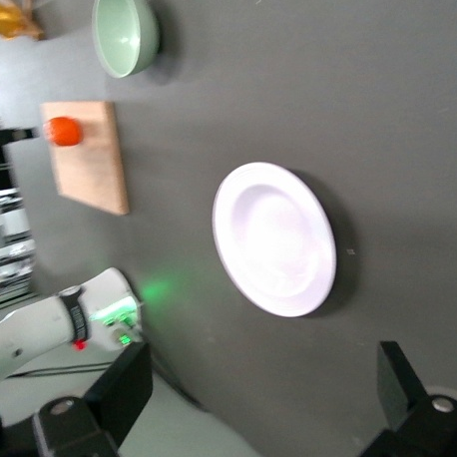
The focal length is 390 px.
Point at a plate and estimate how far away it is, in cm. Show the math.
Location: (273, 239)
Edge pixels: (238, 168), (311, 312)
Size in the image = √((311 − 238)² + (312 − 168)²) = 161 px
Physical size ≈ 21.7 cm
Depth = focal length × physical size ÷ size in the image = 390 × 21.7 ÷ 161 = 52.6 cm
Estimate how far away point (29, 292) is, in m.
1.454
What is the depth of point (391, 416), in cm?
12.6
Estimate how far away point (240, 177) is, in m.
0.533
